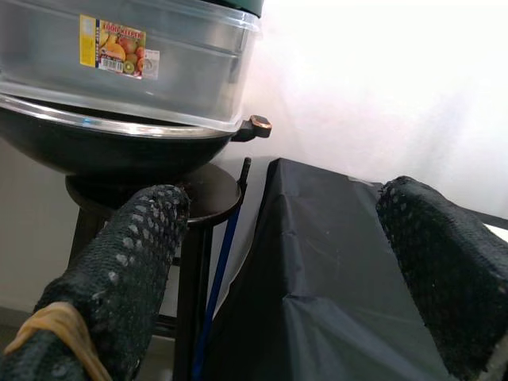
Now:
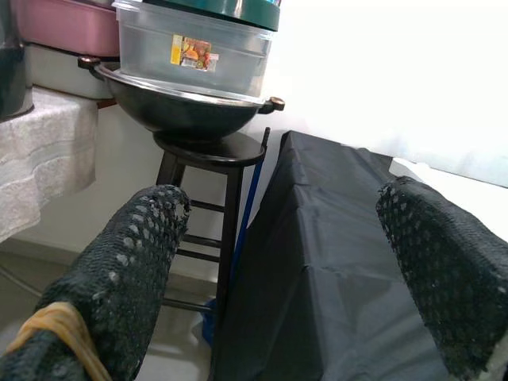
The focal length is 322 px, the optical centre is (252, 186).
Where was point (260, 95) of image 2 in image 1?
[233, 116]
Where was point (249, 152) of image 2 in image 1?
[220, 200]
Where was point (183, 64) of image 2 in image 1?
[102, 67]
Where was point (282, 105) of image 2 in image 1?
[267, 130]
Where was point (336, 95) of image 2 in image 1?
[343, 112]
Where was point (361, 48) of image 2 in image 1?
[379, 47]
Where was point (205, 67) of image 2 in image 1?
[138, 71]
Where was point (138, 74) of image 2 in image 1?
[30, 81]
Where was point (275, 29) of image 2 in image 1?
[257, 13]
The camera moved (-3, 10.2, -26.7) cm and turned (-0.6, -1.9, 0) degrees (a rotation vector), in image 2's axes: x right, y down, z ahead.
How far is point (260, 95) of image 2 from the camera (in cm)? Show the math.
Same point in image 1: (233, 116)
Lens distortion: small
Without the rotation = (233, 116) rotated by (0.6, 1.9, 0) degrees = (244, 113)
Disparity in y = 113 − 95 = 18 px
Pixels from centre = 113 − 186 = -73 px
Depth = (focal length × move down − pixels from centre × move ahead) ÷ disparity = (322 × 10.2 − (-73) × (-26.7)) ÷ 18 = (3284.4 − 1949.1) ÷ 18 = 1335.3 ÷ 18 = 74.2 cm
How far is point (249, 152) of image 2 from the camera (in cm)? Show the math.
Same point in image 1: (220, 200)
Lens distortion: small
Without the rotation = (220, 200) rotated by (0.6, 1.9, 0) degrees = (231, 197)
Disparity in y = 197 − 152 = 45 px
Pixels from centre = 197 − 186 = 11 px
Depth = (focal length × move down − pixels from centre × move ahead) ÷ disparity = (322 × 10.2 − 11 × (-26.7)) ÷ 45 = (3284.4 − (-293.7)) ÷ 45 = 3578.1 ÷ 45 = 79.5 cm
